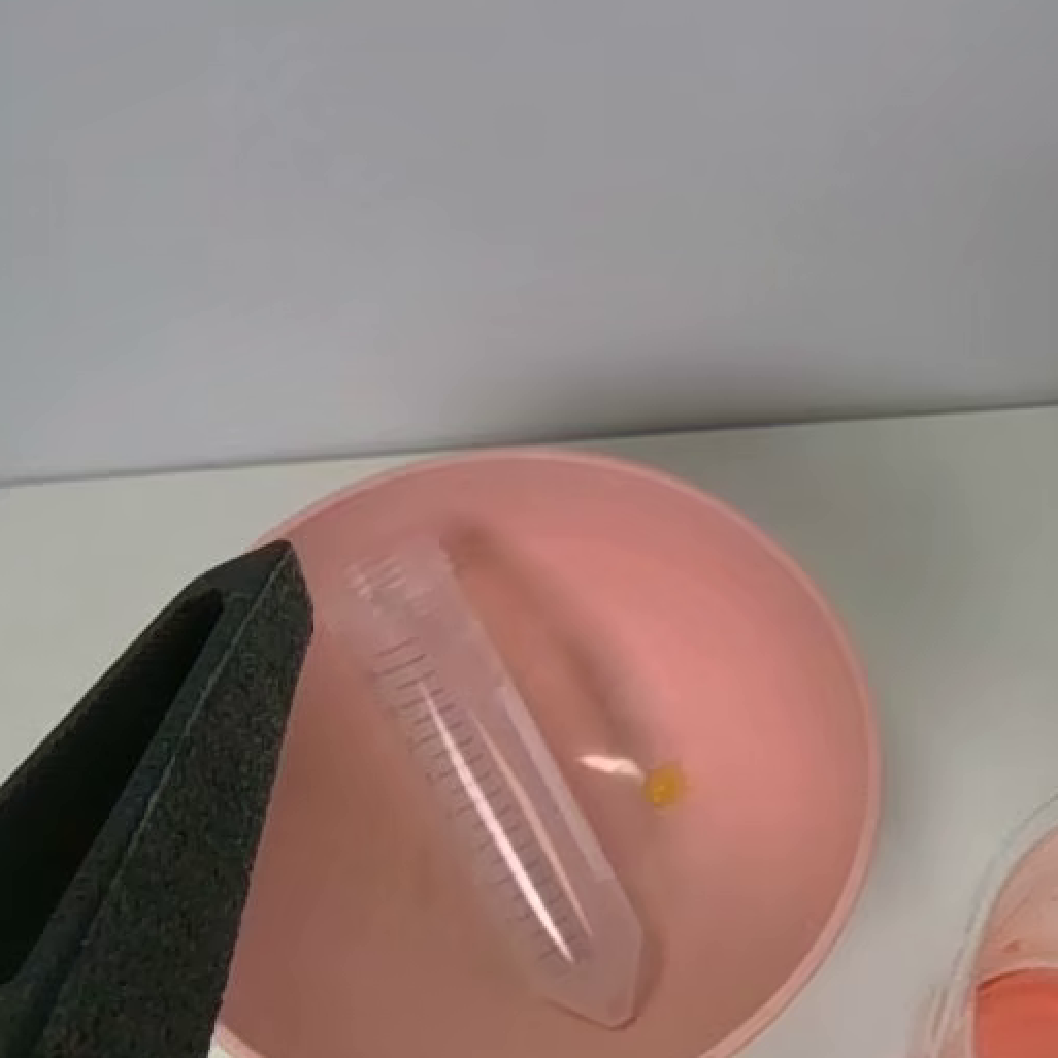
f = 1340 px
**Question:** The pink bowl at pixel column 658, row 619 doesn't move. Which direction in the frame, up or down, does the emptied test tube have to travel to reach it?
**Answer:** up

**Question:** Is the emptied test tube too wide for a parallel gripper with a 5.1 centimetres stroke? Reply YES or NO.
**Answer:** NO

